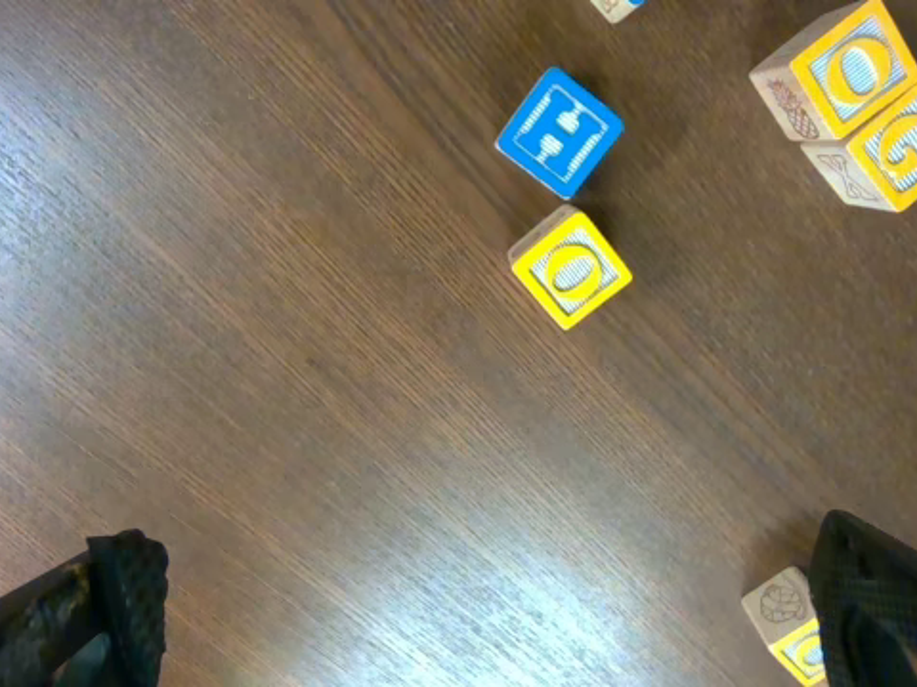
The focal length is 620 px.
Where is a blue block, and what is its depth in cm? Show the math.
Location: (564, 130)
Edge pixels: (531, 172), (590, 94)
Span in pixels = sqrt((590 - 531)^2 + (172 - 94)^2) = 98 px
Physical span: about 3.0 cm
Distance from the camera = focal length * physical span / span in pixels = 620 * 3.0 / 98 = 19.0 cm
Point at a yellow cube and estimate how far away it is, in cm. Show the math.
Location: (568, 266)
Edge pixels: (537, 228), (599, 305)
Span in pixels = sqrt((599 - 537)^2 + (305 - 228)^2) = 99 px
Physical span: about 3.4 cm
Distance from the camera = focal length * physical span / span in pixels = 620 * 3.4 / 99 = 21.3 cm
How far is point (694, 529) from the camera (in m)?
0.273
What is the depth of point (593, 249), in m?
0.207
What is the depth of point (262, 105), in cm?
22.5
